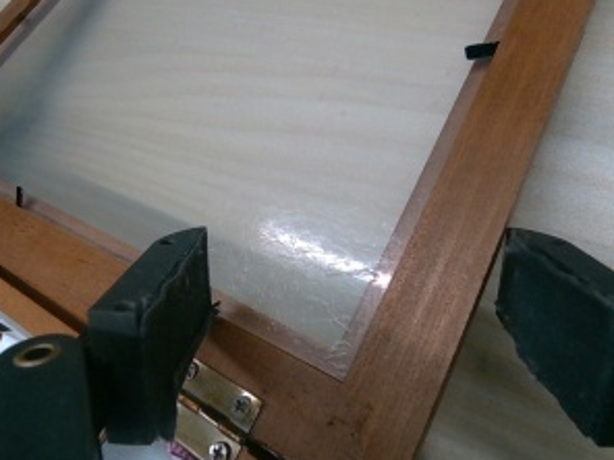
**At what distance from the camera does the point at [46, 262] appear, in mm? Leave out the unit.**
132

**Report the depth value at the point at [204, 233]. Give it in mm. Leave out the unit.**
94

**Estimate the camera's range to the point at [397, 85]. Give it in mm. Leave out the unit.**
158

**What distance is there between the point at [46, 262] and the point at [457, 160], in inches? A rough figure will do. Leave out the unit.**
5

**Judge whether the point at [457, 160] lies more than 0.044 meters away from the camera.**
Yes

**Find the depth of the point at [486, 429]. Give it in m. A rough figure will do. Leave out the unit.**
0.12

